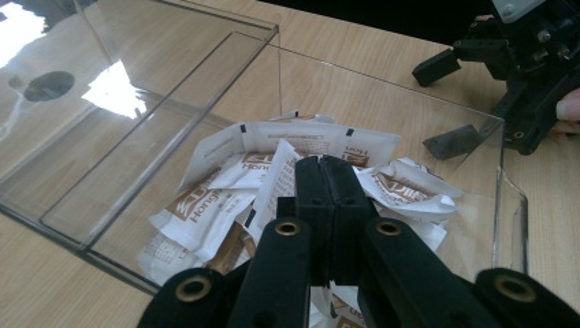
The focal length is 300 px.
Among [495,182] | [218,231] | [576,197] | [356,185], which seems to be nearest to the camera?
[356,185]

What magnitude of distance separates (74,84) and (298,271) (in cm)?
34.9

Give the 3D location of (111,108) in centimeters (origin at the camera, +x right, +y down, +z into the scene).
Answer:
(-17.2, -5.3, 28.6)

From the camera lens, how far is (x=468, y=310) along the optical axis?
0.160 ft

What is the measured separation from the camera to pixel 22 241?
21.2 centimetres

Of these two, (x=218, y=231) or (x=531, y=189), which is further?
(x=531, y=189)

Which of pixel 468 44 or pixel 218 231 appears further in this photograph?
pixel 468 44

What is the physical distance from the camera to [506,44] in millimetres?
237

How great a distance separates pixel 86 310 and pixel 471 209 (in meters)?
0.24

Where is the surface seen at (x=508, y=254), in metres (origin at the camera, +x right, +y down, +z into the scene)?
(0.090, 0.037, 0.120)

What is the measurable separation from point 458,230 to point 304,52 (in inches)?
10.29

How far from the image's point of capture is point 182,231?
16.4 cm

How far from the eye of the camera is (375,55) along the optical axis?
342 millimetres

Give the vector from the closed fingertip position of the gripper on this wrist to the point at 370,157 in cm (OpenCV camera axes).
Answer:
(4.4, -1.0, 8.8)

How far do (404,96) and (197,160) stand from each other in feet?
0.40

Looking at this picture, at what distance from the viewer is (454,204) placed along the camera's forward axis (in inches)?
6.05

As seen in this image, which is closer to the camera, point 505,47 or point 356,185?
point 356,185

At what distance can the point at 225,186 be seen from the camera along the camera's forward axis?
6.69 inches

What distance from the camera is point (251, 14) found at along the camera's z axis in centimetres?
39.2

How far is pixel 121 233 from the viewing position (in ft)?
0.71

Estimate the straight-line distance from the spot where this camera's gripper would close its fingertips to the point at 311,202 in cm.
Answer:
3.2

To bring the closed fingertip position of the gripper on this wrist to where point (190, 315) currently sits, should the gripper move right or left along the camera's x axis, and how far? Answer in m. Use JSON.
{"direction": "left", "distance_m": 0.028}

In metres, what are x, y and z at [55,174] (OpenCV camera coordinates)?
(-0.194, 0.009, 0.244)

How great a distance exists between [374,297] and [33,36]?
18.43 inches

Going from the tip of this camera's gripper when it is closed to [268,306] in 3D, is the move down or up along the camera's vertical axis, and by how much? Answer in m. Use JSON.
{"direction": "down", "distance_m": 0.018}

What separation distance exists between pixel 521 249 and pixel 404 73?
24.6cm

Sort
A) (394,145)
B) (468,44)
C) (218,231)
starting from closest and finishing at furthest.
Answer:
(218,231) < (394,145) < (468,44)
